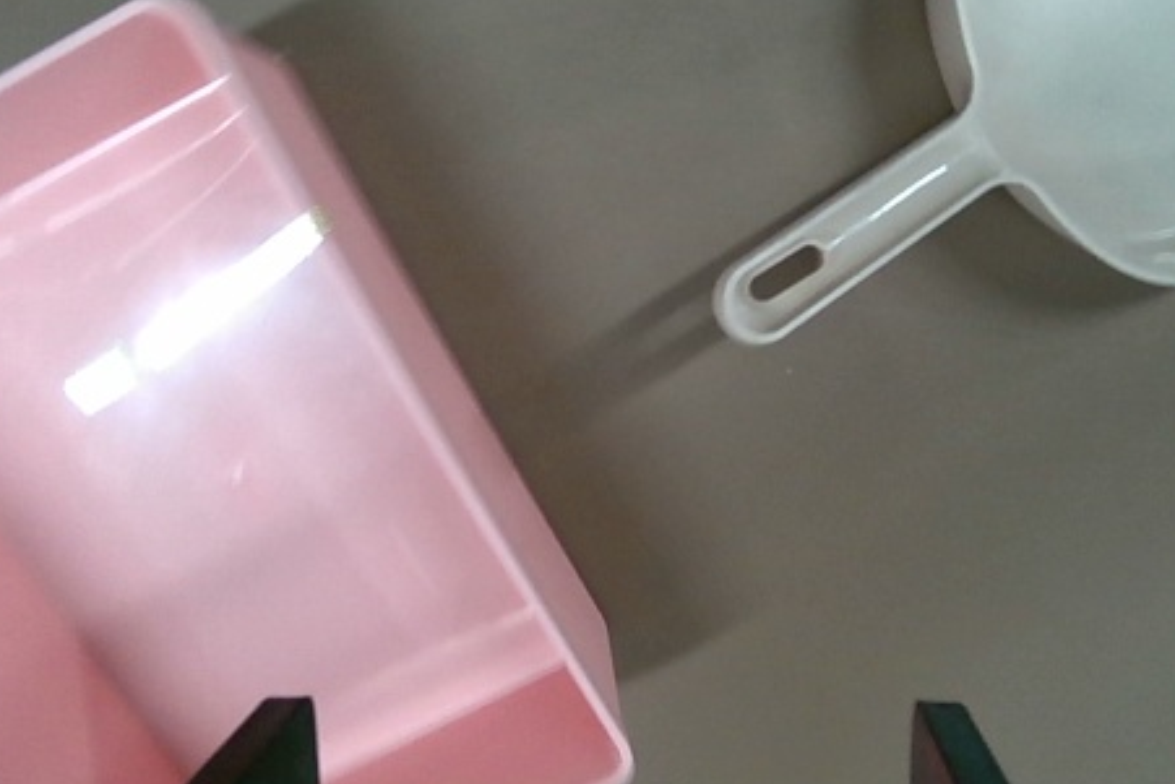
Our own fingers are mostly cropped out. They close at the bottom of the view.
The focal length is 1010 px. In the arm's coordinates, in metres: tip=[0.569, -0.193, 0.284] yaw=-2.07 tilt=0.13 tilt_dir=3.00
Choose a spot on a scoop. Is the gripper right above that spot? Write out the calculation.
Scoop: at (1134, 58)
Going straight down, the gripper lands at: (624, 386)
Error right in the picture ≈ 0.220 m
Error up in the picture ≈ 0.136 m
Picture right, in the arm's axes = (cos(yaw), sin(yaw)) = (cos(-2.07), sin(-2.07)) = (-0.479, -0.878)
Picture up, in the arm's axes = (-sin(yaw), cos(yaw)) = (0.878, -0.479)
Move = error right × picture right + error up × picture up = 0.220 × (-0.479, -0.878) + 0.136 × (0.878, -0.479) = (0.014, -0.258) m
Target = tip + move = (0.569, -0.193) + (0.014, -0.258) = (0.583, -0.451) m
Distance to move = √(0.014² + (-0.258)²) = 0.258 m
Lined up (within 0.02 m)? 0.258 ≥ 0.02, so no
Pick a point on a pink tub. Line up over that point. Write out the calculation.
Pink tub: at (175, 472)
Going straight down, the gripper lands at: (624, 386)
Error right in the picture ≈ -0.199 m
Error up in the picture ≈ -0.031 m
Picture right, in the arm's axes = (cos(yaw), sin(yaw)) = (cos(-2.07), sin(-2.07)) = (-0.479, -0.878)
Picture up, in the arm's axes = (-sin(yaw), cos(yaw)) = (0.878, -0.479)
Move = error right × picture right + error up × picture up = -0.199 × (-0.479, -0.878) + (-0.031) × (0.878, -0.479) = (0.068, 0.190) m
Target = tip + move = (0.569, -0.193) + (0.068, 0.190) = (0.637, -0.003) m
Distance to move = √(0.068² + 0.190²) = 0.202 m
Already lined up (within 0.02 m)? 0.202 ≥ 0.02, so no
